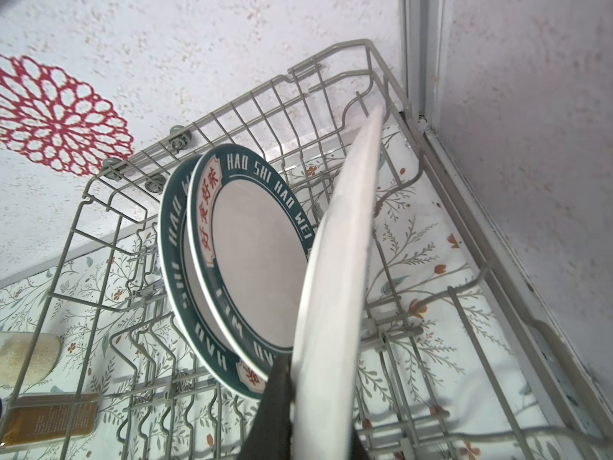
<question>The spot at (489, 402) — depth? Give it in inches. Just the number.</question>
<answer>7.7</answer>
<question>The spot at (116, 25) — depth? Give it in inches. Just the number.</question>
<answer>10.3</answer>
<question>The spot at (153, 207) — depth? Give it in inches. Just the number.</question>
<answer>17.3</answer>
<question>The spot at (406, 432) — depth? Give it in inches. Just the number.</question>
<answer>8.0</answer>
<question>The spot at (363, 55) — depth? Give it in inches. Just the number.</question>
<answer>12.5</answer>
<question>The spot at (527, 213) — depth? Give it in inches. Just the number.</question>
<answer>9.3</answer>
